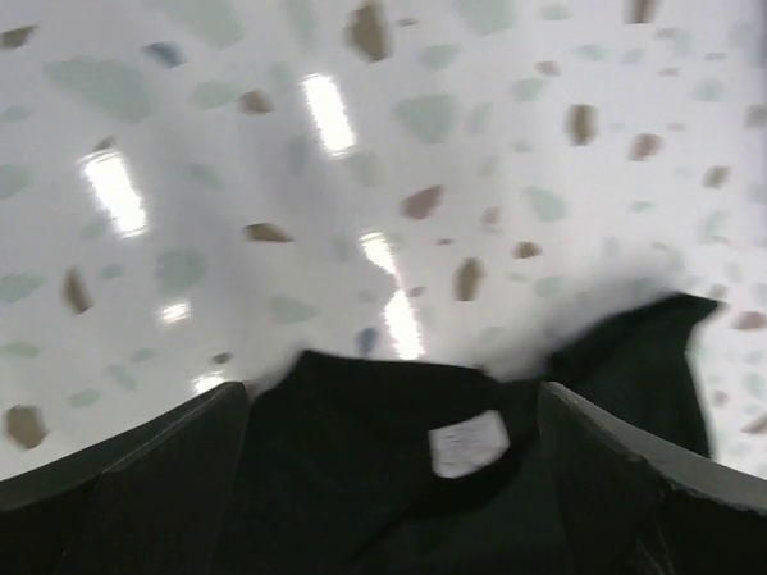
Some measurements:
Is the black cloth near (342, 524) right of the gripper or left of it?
left

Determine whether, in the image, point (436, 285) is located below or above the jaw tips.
above

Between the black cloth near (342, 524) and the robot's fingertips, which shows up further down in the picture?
the black cloth near (342, 524)

